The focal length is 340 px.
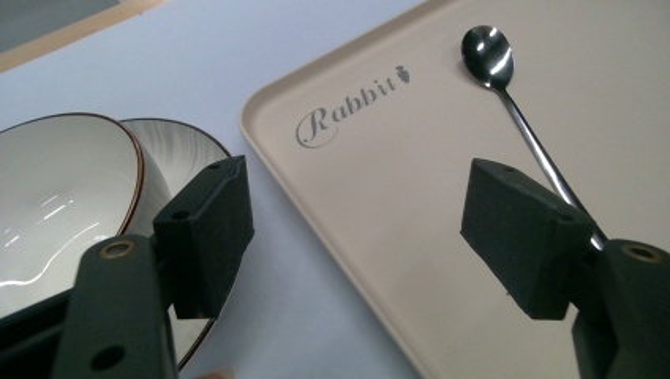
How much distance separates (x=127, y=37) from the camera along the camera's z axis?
34.4 centimetres

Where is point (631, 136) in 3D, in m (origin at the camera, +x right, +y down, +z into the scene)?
(0.177, -0.032, 0.204)

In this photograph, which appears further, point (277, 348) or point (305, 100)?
point (305, 100)

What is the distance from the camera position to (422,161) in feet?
0.696

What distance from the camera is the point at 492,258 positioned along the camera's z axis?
3.67 inches

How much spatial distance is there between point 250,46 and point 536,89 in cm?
23.5

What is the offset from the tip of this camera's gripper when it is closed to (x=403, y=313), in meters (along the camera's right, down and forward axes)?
(0.028, 0.064, 0.057)

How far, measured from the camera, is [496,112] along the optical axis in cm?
22.6

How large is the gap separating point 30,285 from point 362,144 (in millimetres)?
191

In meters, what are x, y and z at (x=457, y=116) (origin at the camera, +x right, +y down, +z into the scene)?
(0.082, -0.049, 0.229)

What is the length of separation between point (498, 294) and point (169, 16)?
1.289 ft

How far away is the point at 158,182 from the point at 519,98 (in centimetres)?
22.5

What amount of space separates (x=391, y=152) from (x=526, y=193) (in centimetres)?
14.0

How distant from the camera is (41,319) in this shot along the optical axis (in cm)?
6.4

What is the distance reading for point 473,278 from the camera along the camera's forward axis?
17.0cm

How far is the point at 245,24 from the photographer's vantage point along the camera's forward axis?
1.083ft

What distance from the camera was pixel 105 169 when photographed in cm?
17.2

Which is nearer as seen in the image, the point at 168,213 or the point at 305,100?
the point at 168,213

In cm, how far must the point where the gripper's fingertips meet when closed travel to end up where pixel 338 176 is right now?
10.6

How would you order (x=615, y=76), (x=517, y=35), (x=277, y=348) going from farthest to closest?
(x=517, y=35)
(x=615, y=76)
(x=277, y=348)

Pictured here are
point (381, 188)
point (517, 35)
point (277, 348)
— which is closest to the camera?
point (277, 348)

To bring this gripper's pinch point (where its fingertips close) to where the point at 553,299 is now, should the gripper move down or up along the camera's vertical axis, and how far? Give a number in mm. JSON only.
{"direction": "down", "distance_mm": 30}

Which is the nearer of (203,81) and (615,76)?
(615,76)

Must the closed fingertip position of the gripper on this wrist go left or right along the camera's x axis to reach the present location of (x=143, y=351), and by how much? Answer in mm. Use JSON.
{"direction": "left", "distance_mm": 32}

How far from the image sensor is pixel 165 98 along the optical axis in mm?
281

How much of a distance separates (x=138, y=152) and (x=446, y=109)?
0.611ft

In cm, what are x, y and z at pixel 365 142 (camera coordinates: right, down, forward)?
(2.0, -3.1, 22.5)
